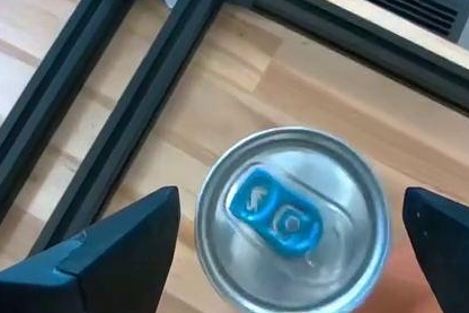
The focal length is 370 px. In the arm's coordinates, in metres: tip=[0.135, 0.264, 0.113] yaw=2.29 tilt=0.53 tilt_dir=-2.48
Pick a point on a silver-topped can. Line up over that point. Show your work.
Silver-topped can: at (291, 227)
Spot straight below the gripper: (294, 202)
Gap right in the image ≈ -0.002 m
Gap up in the image ≈ -0.007 m
Image right, in the arm's axes = (cos(yaw), sin(yaw)) = (cos(2.29), sin(2.29)) = (-0.659, 0.752)
Image up, in the arm's axes = (-sin(yaw), cos(yaw)) = (-0.752, -0.659)
Move = gap right * image right + gap up * image up = -0.002 * (-0.659, 0.752) + (-0.007) * (-0.752, -0.659) = (0.007, 0.003) m
Target = tip + move = (0.135, 0.264) + (0.007, 0.003) = (0.142, 0.267) m
Length of the move = sqrt(0.007^2 + 0.003^2) = 0.008 m
Lined up before the move (within 0.02 m)? 0.008 < 0.02, so yes
